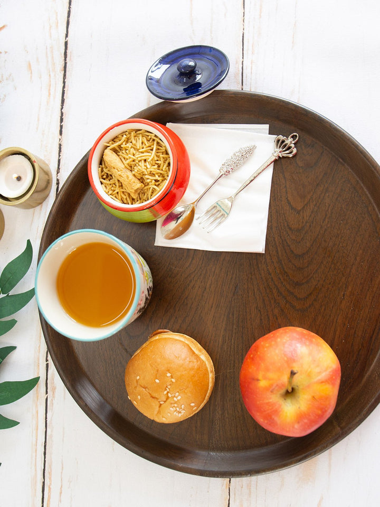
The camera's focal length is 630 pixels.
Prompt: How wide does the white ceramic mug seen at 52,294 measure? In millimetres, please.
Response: About 93 mm.

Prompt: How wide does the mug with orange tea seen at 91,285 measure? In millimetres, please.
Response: About 95 mm.

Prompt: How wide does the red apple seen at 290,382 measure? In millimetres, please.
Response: About 80 mm.

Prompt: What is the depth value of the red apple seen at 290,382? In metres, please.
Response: Looks like 0.495 m.

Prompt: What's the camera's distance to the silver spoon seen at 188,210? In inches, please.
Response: It's about 22.4 in away.

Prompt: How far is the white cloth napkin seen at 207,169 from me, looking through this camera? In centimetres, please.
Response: 57.4 cm or so.

